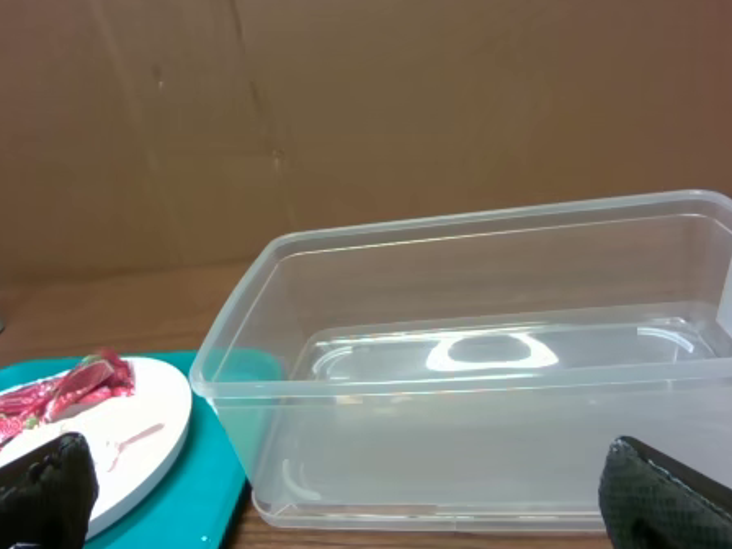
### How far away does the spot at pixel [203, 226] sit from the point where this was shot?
25.3 inches

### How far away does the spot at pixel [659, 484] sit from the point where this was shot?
3.1 inches

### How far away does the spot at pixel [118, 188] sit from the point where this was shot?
24.6 inches

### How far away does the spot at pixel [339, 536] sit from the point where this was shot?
11.5 inches

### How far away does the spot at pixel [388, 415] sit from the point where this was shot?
9.9 inches

